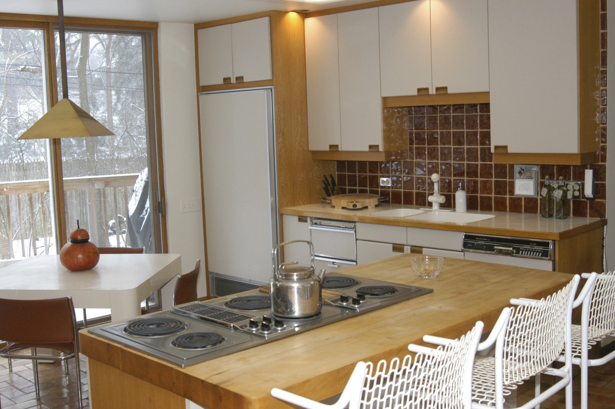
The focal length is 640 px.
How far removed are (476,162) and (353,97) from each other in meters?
1.09

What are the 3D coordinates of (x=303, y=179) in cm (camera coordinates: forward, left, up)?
(548, 3, 21)

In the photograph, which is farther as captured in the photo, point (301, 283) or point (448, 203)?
point (448, 203)

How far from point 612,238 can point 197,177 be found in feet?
11.3

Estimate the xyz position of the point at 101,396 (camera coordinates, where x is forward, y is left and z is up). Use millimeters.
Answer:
(2424, 779, -725)

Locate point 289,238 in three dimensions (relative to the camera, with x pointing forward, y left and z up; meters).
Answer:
(5.37, 0.15, -0.28)

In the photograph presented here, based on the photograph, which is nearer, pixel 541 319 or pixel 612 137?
pixel 541 319

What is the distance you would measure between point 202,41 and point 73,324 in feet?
10.3

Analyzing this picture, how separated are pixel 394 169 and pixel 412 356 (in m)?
3.40

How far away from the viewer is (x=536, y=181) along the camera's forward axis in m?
4.51

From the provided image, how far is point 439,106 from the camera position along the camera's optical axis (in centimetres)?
504

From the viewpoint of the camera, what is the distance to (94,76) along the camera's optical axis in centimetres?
534

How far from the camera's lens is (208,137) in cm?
570

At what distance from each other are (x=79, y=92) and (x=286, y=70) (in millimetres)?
1702

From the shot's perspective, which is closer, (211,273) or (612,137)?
(612,137)

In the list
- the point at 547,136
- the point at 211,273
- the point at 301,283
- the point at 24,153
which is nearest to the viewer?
the point at 301,283

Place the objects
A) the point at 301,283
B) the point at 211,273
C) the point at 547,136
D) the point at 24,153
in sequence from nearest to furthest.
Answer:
1. the point at 301,283
2. the point at 547,136
3. the point at 24,153
4. the point at 211,273

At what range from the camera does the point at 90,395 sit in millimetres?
2471

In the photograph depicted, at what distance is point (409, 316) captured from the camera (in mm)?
2363

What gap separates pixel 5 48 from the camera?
4875mm

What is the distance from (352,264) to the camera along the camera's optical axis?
4914mm

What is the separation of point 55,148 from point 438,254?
3.08m

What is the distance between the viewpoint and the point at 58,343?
3391 millimetres
